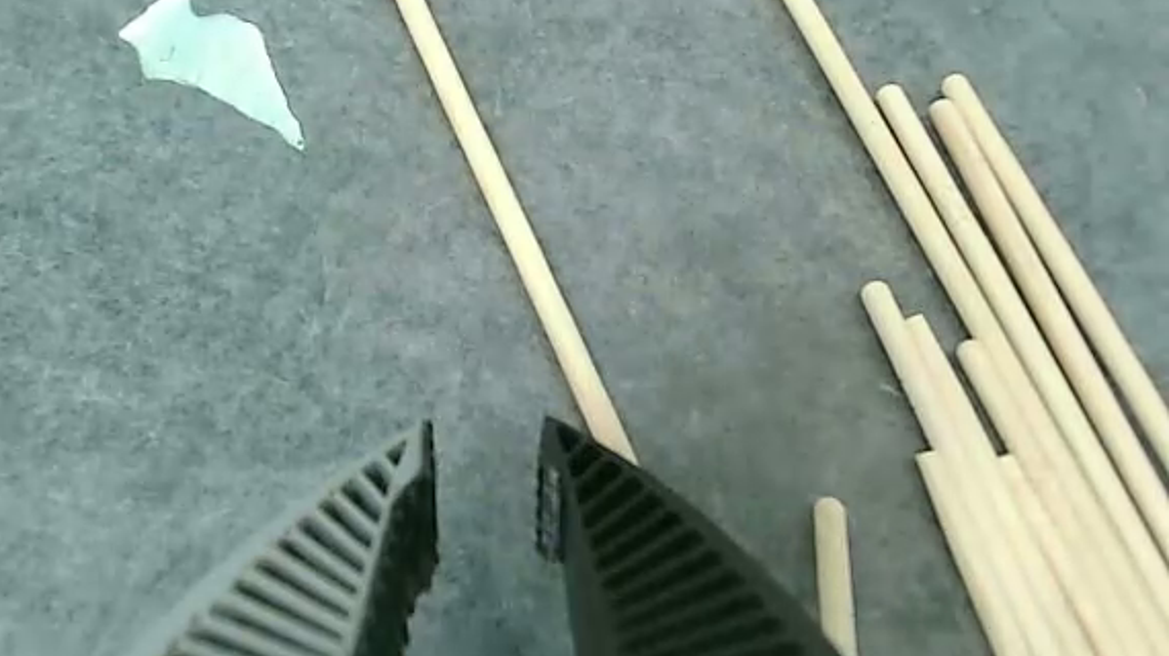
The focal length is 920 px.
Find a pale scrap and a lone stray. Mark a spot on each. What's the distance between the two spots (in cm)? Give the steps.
Pale scrap: at (210, 54), depth ≈ 18.9 cm
Lone stray: at (497, 201), depth ≈ 18.4 cm
Gap across the image ≈ 6.6 cm
Depth gap = 18.9 − 18.4 = 0.5 cm
Total distance = √(gap across the image² + depth gap²) = √(6.6² + 0.5²) = 6.6 cm
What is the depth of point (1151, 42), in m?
0.231
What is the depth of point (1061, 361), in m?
0.193
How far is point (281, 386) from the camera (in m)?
0.167
